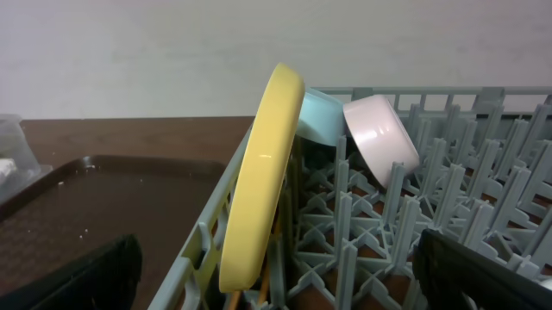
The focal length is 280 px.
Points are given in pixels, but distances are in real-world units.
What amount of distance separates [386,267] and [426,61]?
1.426 ft

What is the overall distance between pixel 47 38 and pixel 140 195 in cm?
46.3

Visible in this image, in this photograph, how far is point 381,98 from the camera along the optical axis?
1.087 ft

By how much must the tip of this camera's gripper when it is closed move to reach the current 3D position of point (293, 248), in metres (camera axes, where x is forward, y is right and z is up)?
(0.193, 0.021, -0.062)

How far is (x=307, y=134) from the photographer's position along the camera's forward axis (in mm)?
331

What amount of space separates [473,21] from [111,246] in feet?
2.090

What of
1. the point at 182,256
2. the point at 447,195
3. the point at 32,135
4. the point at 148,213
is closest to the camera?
the point at 182,256

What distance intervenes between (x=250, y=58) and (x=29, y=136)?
0.511 meters

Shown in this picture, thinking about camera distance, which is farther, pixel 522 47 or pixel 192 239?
pixel 522 47

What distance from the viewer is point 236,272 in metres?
0.160

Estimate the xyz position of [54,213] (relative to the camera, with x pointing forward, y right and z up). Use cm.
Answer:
(37.2, -29.4, -8.1)

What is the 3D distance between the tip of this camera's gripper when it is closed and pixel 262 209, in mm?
56

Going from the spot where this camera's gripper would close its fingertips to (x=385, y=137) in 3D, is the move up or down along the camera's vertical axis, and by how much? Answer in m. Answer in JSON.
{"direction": "up", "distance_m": 0.053}

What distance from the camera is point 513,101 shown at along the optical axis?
560mm

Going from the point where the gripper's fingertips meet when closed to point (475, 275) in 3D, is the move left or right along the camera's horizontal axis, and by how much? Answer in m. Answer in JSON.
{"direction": "right", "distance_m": 0.050}

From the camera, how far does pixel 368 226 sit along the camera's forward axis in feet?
1.019

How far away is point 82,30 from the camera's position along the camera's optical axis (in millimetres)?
570

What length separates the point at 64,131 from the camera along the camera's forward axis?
0.617 metres

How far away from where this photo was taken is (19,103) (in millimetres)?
676

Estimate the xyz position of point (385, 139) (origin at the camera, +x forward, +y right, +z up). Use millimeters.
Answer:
(298, 120, 16)

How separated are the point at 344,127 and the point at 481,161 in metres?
0.157

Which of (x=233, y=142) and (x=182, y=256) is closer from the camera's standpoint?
(x=182, y=256)

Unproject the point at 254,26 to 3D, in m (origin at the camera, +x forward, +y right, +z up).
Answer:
(0.527, -0.037, 0.242)

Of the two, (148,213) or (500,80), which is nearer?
(148,213)

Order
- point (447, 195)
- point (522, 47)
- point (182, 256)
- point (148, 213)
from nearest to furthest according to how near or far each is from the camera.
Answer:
point (182, 256) < point (447, 195) < point (148, 213) < point (522, 47)

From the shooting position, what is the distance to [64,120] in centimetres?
67.4

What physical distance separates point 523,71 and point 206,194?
0.623 m
